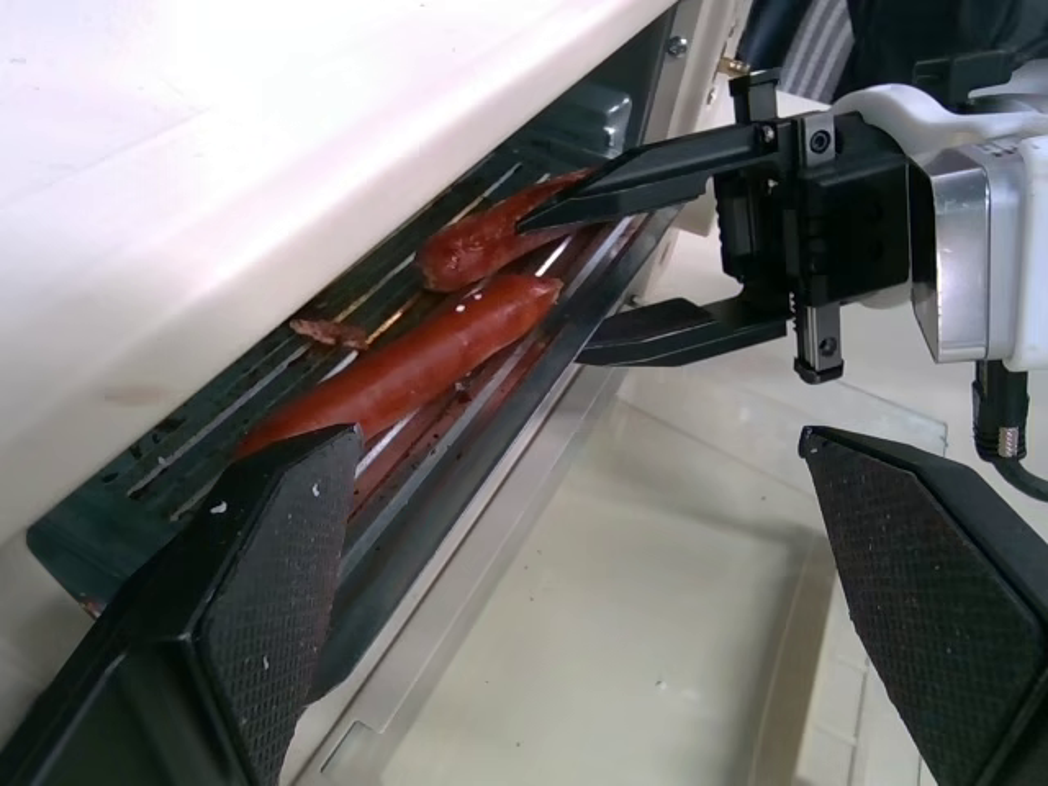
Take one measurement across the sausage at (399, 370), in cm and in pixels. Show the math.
Physical span ≈ 1.7 cm
Opposite edges: (384, 346), (421, 404)
Span in pixels = √((421 − 384)² + (404 − 346)²) = 69 px
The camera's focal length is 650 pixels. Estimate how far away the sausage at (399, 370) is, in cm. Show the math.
Depth = focal length × physical span ÷ span in pixels = 650 × 1.7 ÷ 69 = 16.0 cm
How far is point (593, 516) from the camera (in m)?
0.26
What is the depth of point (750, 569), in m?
0.26
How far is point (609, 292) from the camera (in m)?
0.20
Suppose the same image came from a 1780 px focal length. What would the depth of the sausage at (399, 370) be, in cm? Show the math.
Depth = focal length × physical span ÷ span in pixels = 1780 × 1.7 ÷ 69 = 43.9 cm
